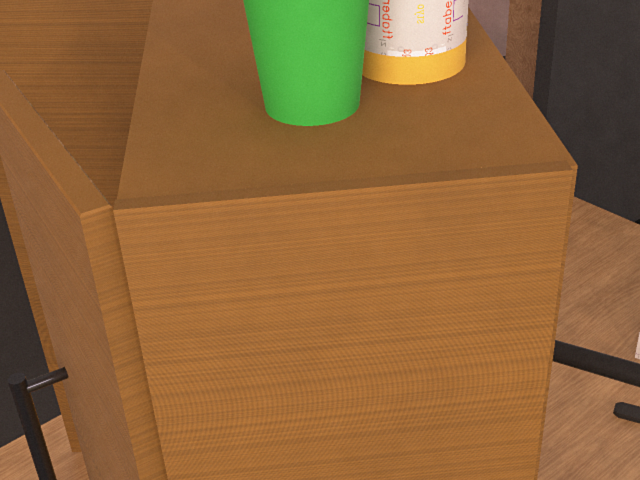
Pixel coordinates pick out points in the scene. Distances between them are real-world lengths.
Please determine how far apart pixel (70,179) and pixel (29,10) are.
around 36.3 centimeters
What's the spatial distance between pixel (207,323) and pixel (423,269)?
around 9.9 centimeters
please estimate depth for pixel (423,269)
around 39.9 centimeters
Distance of pixel (96,429) from camera < 20 centimeters? Write 1 for yes and 0 for no.
0
From this vantage point, how far off is pixel (29,10)?
around 70.1 centimeters
